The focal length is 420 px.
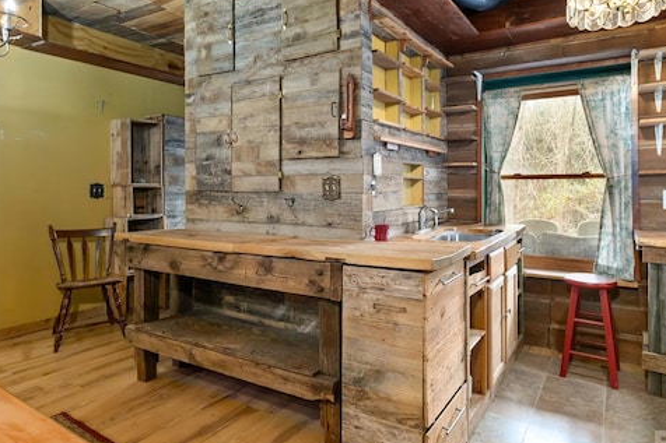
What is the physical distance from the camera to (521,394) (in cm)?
248

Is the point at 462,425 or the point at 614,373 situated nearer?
the point at 462,425

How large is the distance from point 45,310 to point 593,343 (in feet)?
14.4

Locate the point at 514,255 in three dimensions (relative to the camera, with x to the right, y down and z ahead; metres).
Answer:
(1.22, 0.23, 2.75)

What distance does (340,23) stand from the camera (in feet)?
7.51

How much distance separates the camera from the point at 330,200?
2.37m

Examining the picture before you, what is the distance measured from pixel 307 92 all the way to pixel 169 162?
88.0 inches

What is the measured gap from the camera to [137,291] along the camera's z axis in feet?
9.01

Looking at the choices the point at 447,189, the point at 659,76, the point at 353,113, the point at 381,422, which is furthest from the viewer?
the point at 447,189

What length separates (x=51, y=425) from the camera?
4.21 ft

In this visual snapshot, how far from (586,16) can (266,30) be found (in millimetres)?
1811

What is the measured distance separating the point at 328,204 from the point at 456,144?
1646 mm

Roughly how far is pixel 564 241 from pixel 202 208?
276 centimetres

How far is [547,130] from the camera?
3235 mm

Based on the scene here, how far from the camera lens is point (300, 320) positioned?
2502 millimetres

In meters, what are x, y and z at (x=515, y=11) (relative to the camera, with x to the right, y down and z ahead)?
(1.37, -1.57, 3.03)

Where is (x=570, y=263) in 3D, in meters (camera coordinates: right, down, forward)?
(1.85, 0.33, 3.16)

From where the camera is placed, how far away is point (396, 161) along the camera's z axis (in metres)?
2.72

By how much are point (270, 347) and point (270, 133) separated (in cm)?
127

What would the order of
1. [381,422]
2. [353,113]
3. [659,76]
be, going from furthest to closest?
1. [659,76]
2. [353,113]
3. [381,422]

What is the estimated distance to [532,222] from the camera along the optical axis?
10.9 ft

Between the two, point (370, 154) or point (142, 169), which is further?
point (142, 169)

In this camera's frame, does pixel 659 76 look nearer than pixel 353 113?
No
